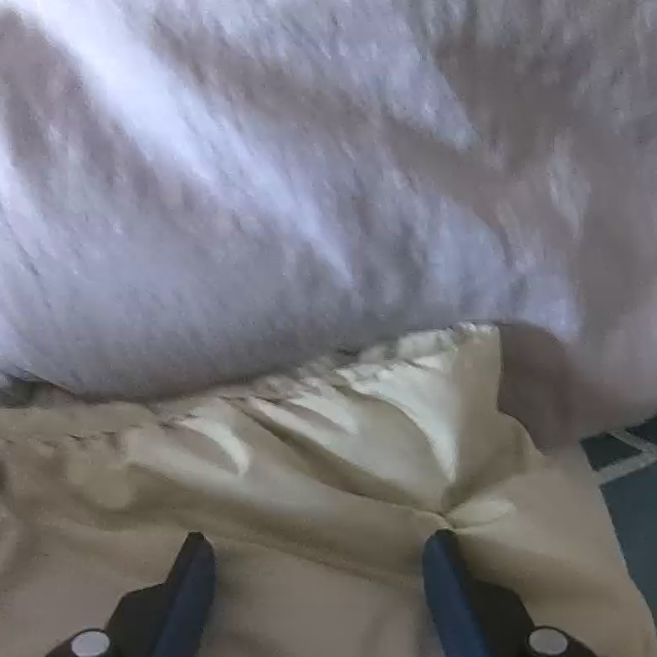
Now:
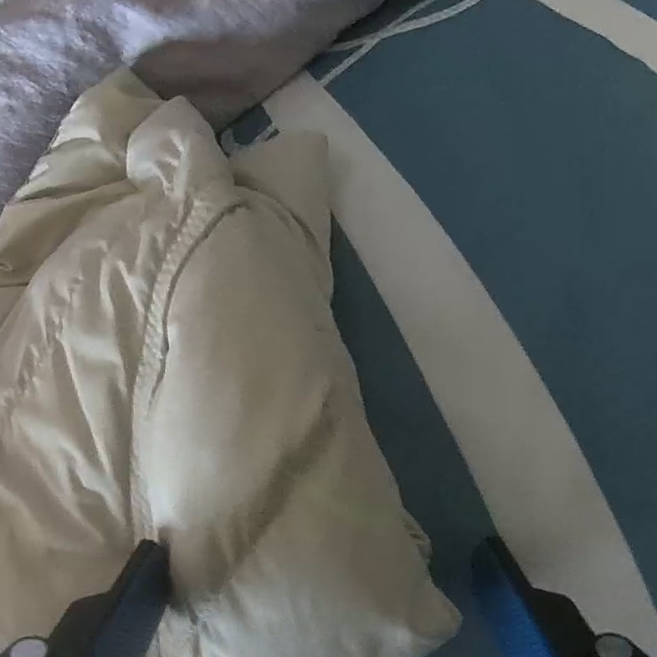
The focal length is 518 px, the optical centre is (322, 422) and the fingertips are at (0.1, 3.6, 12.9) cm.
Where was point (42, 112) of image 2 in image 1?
[367, 331]
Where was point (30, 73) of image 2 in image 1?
[411, 280]
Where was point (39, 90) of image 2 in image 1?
[396, 308]
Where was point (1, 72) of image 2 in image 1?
[386, 248]
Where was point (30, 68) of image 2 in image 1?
[417, 275]
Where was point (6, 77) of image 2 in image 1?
[384, 259]
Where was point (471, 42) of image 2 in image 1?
out of view
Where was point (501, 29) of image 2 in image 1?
out of view
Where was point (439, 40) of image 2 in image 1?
out of view
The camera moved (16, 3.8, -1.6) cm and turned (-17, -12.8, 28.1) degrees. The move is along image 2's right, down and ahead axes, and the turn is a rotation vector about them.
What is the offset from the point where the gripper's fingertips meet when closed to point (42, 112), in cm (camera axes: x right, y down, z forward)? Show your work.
Match in image 1: (367, 331)
Lens distortion: too large to triangulate
Depth by eye ≈ 18.4 cm
Right of the camera ≈ -13.1 cm
Down from the camera ≈ -14.5 cm
From the fingertips = (right, down, depth) - fingertips = (-13.1, -14.5, 18.4) - (0.1, 3.6, 12.9) = (-13.2, -18.1, 5.5) cm
Would closing now pinch that exact spot? no
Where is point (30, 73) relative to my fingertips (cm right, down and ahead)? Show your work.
Match in image 1: (411, 280)
Lens distortion: too large to triangulate
Depth by eye ≈ 16.3 cm
Right of the camera ≈ -13.0 cm
Down from the camera ≈ -15.5 cm
From the fingertips = (right, down, depth) - fingertips = (-13.0, -15.5, 16.3) - (0.1, 3.6, 12.9) = (-13.1, -19.1, 3.4) cm
Would closing now pinch that exact spot? no
